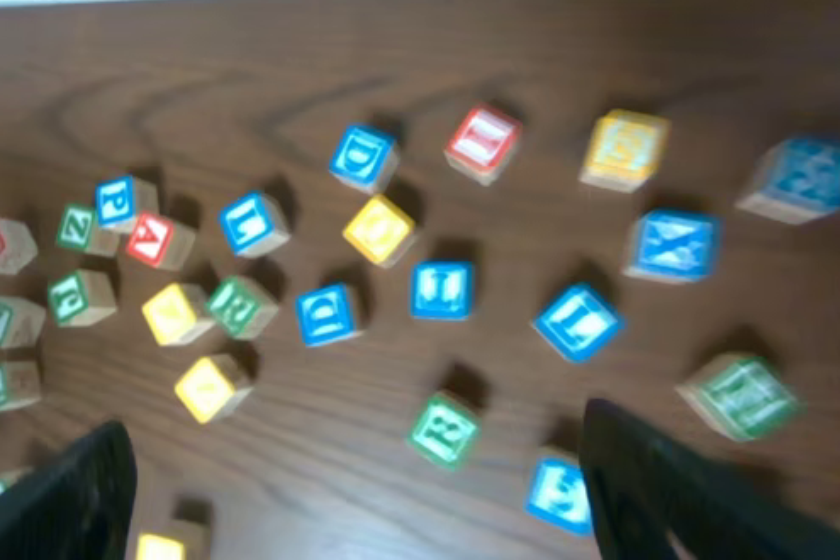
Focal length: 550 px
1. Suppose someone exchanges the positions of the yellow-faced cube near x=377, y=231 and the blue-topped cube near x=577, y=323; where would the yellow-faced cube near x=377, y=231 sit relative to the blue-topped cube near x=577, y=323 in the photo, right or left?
Right
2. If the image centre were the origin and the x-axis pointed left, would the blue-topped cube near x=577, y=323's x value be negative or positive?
Negative
